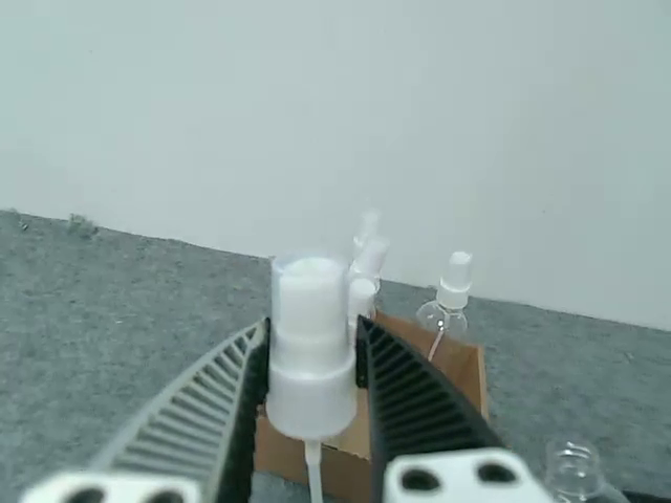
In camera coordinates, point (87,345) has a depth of 40.6 centimeters.
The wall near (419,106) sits 50.9 centimeters from the camera.
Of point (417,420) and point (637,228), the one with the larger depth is point (637,228).
